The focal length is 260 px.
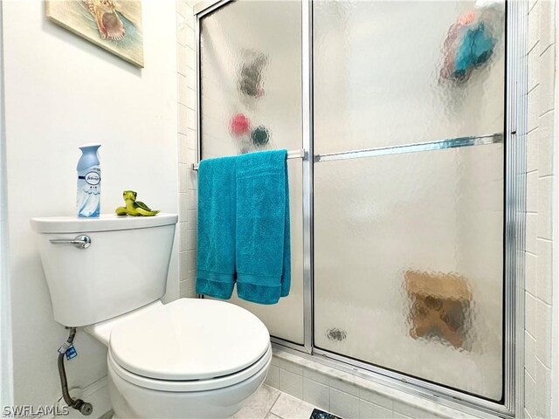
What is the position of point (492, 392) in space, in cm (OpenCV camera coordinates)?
(67, 58, 81)

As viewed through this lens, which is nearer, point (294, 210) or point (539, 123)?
point (539, 123)

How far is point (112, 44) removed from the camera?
38.8 inches

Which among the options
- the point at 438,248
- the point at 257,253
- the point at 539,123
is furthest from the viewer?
the point at 257,253

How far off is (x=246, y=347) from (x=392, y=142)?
823mm

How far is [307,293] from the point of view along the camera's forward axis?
3.61 ft

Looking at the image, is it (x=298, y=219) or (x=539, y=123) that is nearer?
(x=539, y=123)

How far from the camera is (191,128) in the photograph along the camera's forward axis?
1.34 m

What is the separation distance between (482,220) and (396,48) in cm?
67

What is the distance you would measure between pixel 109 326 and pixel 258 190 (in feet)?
2.19

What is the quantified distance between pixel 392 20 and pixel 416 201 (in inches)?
26.1

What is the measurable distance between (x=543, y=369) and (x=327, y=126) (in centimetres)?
97

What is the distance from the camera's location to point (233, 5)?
125 cm

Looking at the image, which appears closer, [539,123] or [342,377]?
[539,123]

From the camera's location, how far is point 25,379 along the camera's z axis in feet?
2.56

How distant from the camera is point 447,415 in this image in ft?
2.66

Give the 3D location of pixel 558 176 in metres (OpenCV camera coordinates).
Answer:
(0.66, -0.08, 0.61)

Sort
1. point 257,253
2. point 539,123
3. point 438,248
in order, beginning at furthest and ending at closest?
point 257,253 > point 438,248 > point 539,123

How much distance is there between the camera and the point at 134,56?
1058 mm

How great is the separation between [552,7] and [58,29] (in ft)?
4.70

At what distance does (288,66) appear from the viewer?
3.67ft

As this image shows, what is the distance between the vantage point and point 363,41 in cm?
99

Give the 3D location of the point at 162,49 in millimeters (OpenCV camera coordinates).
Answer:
(-545, -744, 1199)
